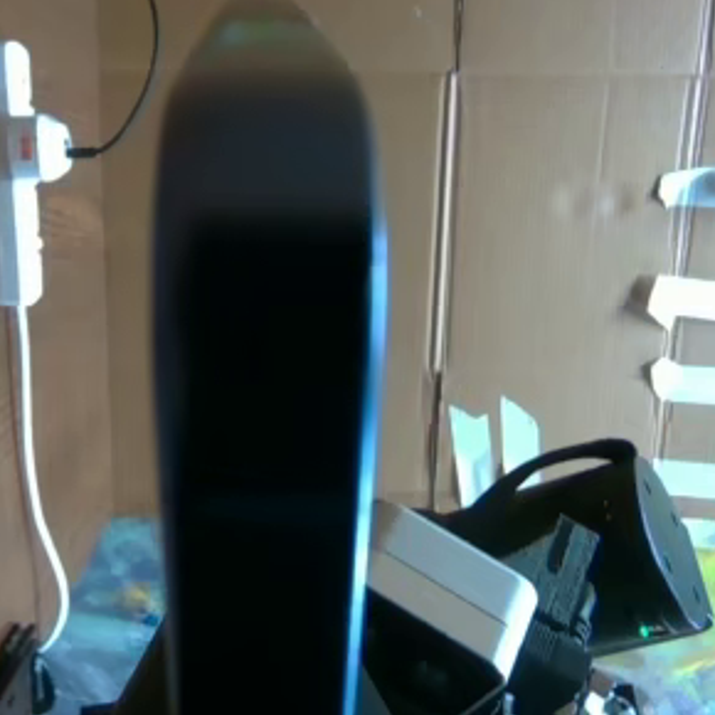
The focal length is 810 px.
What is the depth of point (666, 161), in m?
1.008
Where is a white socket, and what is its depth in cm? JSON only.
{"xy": [6, 183], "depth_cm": 62.2}
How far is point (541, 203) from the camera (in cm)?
102.1
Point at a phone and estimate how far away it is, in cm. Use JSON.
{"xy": [269, 380], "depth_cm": 5.1}
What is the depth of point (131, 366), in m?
1.085
